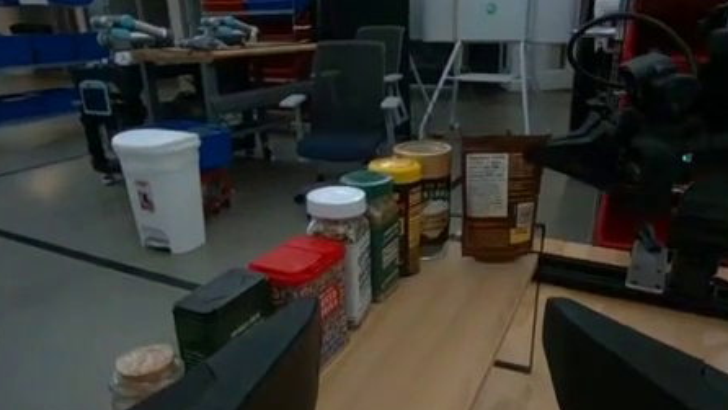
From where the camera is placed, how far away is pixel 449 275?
50.4 cm

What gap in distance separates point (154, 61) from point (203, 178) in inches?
36.10

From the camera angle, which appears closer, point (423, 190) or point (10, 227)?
point (423, 190)

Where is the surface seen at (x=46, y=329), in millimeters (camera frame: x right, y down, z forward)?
(-1304, 512, 2193)

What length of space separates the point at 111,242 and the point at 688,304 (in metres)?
3.011

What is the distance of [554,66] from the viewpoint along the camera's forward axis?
5235mm

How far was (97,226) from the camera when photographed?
3279 millimetres

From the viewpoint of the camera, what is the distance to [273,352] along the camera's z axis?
0.079 metres

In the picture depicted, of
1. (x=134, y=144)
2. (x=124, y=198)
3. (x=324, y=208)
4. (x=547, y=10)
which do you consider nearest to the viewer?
(x=324, y=208)

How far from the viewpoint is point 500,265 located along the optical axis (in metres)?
0.522

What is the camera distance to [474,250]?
52.3 cm

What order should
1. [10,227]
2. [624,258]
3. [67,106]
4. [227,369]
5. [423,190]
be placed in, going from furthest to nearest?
1. [67,106]
2. [10,227]
3. [624,258]
4. [423,190]
5. [227,369]

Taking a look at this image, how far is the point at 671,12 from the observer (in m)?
1.762

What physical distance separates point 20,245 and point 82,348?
1352 millimetres

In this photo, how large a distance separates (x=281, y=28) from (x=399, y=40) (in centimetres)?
187.7

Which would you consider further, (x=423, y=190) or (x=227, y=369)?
(x=423, y=190)

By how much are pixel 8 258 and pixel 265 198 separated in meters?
1.511

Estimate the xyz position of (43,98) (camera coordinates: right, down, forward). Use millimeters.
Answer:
(-3187, -1050, 5426)

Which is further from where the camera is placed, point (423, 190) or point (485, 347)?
point (423, 190)

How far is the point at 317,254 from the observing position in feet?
1.186

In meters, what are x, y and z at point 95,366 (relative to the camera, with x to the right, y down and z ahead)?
(-0.978, 0.591, 1.933)

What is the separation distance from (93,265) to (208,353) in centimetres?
280.5

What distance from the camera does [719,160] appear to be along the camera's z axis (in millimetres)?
459
